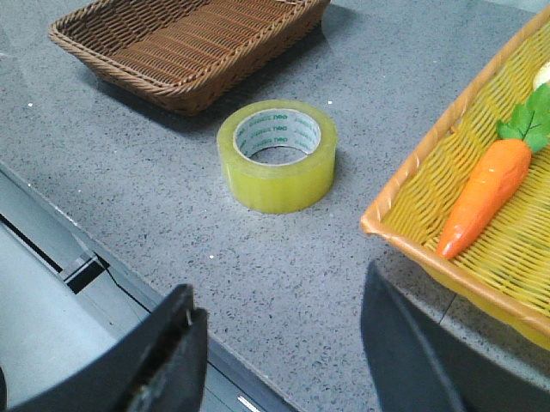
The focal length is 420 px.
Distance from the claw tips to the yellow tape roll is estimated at 25.5 cm.
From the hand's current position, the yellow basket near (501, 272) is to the right.
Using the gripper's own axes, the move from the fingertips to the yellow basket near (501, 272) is 17.2 cm right, 10.0 cm down and 19.1 cm forward.
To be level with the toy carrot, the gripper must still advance 24.3 cm.
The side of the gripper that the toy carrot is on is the right.
